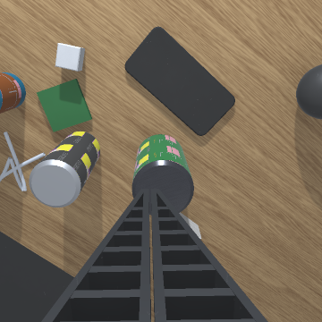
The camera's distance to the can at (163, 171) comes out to 31.7 cm.
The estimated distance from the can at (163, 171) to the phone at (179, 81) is 14.2 cm.
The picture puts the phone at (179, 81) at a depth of 39.9 cm.
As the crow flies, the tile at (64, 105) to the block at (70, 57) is 6.5 cm.
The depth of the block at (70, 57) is 36.7 cm.
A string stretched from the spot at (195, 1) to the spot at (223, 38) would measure 5.6 cm.
